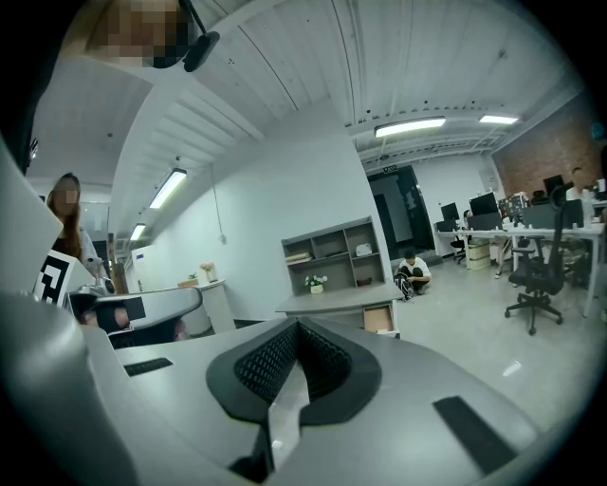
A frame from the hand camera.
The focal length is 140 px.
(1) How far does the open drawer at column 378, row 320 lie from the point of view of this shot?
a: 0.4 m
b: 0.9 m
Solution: b: 0.9 m
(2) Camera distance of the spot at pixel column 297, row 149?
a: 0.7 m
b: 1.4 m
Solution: b: 1.4 m
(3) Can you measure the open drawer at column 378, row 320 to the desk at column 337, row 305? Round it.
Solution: 0.3 m
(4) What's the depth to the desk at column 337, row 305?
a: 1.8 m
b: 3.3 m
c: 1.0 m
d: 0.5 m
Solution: c: 1.0 m
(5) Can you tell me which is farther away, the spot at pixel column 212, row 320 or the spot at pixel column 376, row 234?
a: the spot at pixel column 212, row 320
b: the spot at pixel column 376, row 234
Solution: a: the spot at pixel column 212, row 320
